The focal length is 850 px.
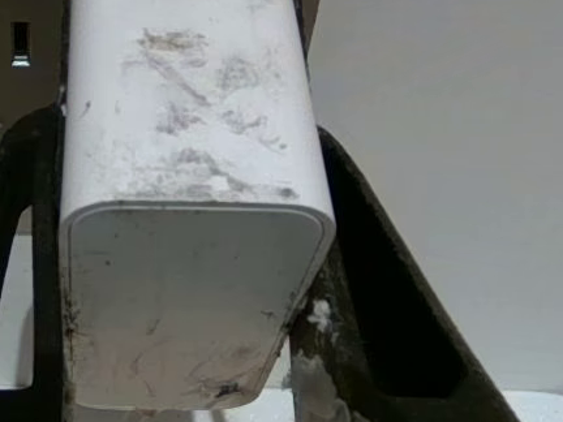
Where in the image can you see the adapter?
(187,150)

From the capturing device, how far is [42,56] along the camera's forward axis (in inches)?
5.53

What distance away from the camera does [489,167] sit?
189 mm

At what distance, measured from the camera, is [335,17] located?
0.159 meters

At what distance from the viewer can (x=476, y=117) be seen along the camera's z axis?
7.08 inches

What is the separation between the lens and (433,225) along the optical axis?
19.7 cm

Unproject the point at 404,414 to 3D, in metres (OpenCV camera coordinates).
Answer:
(0.010, 0.017, 0.076)

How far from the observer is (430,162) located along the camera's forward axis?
0.608 ft

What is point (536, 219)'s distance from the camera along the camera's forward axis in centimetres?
20.1

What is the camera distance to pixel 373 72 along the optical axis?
16.8 cm
